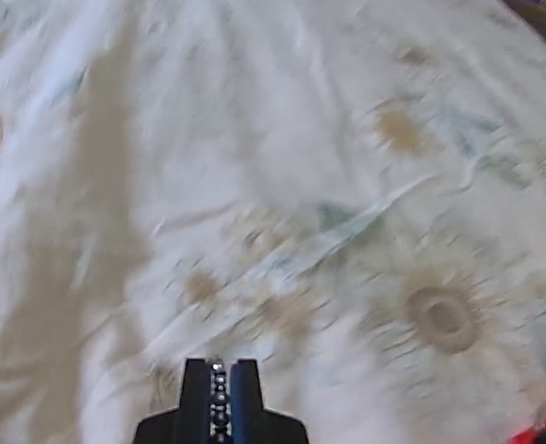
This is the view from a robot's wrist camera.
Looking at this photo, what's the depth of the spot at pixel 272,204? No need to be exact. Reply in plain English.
The spot at pixel 272,204 has a depth from the camera of 339 mm.
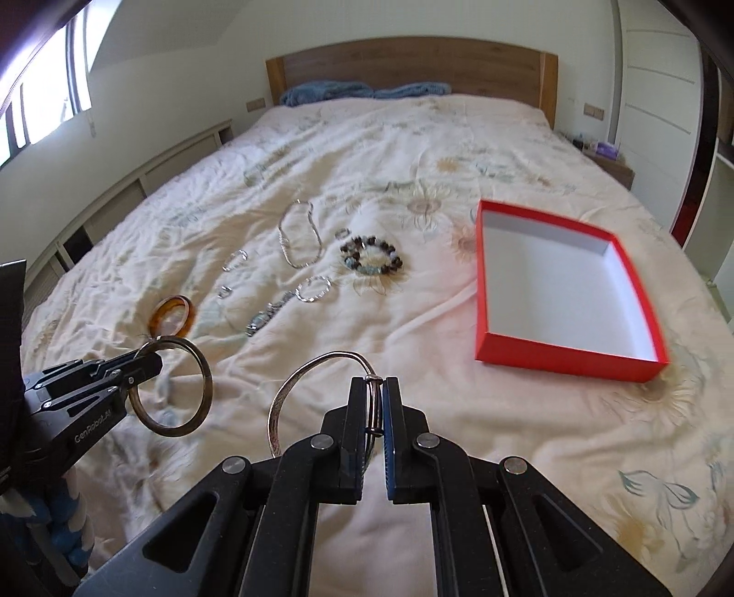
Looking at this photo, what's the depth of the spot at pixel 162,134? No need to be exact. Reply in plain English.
The spot at pixel 162,134 has a depth from the camera of 1110 mm.
